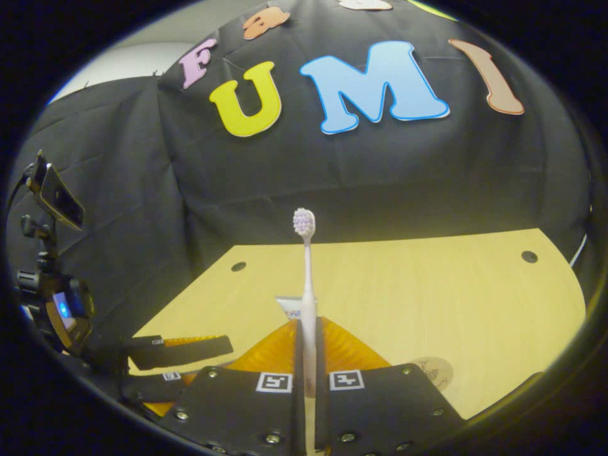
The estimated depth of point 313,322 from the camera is 12.8 cm.
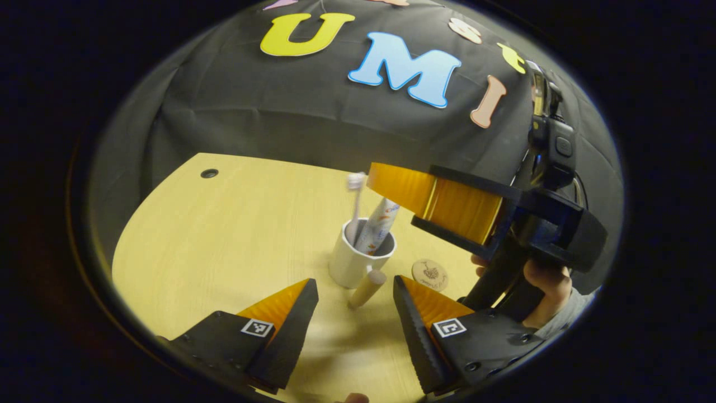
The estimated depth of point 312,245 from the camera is 32.9 cm.
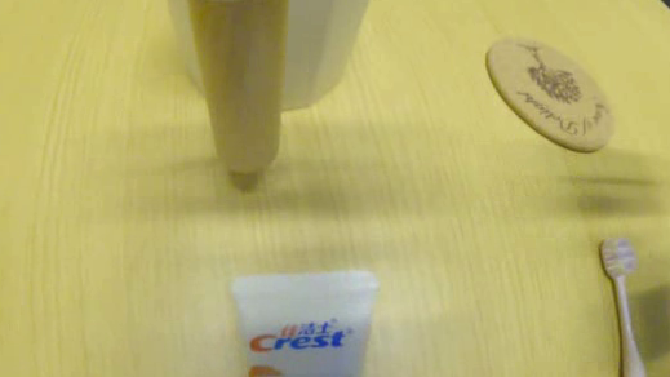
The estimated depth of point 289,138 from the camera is 18.2 cm.
